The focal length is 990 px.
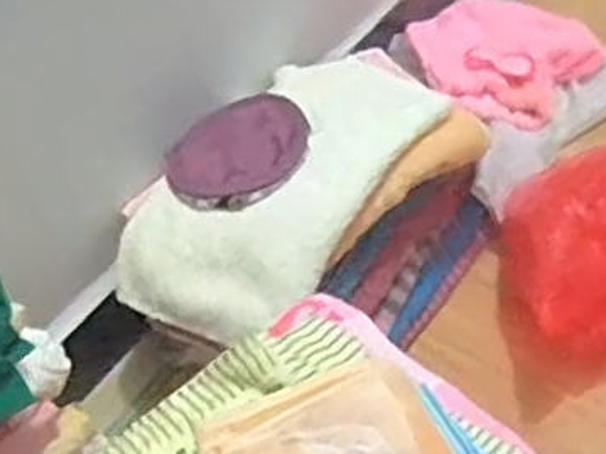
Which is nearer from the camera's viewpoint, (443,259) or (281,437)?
(281,437)

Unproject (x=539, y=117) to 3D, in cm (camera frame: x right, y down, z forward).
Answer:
(27.1, -12.6, 114.2)

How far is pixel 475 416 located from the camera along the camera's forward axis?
60.8cm

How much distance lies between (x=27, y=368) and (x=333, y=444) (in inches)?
13.47

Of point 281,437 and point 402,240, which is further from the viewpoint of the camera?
point 402,240

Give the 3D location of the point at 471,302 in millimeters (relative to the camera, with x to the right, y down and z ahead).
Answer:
(174, 78, 1020)

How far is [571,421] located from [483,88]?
15.90 inches

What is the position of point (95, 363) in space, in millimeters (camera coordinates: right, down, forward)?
(-210, 139, 1002)

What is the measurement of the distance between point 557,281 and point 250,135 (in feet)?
1.02

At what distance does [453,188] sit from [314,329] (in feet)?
1.38

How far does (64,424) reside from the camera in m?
0.75

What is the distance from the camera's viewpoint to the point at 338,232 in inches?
34.22

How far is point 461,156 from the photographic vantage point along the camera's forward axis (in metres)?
0.94

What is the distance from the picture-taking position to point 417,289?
38.57 inches

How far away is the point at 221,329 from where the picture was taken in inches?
34.03

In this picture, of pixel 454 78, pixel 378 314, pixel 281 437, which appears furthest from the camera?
pixel 454 78

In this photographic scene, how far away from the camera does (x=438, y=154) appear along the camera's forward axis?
90.8 cm

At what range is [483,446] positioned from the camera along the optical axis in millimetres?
587

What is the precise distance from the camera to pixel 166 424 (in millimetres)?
601

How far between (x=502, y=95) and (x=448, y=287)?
0.27 metres

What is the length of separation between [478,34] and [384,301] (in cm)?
40.2

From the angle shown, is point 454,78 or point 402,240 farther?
point 454,78

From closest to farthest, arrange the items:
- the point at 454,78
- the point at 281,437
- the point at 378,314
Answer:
the point at 281,437, the point at 378,314, the point at 454,78
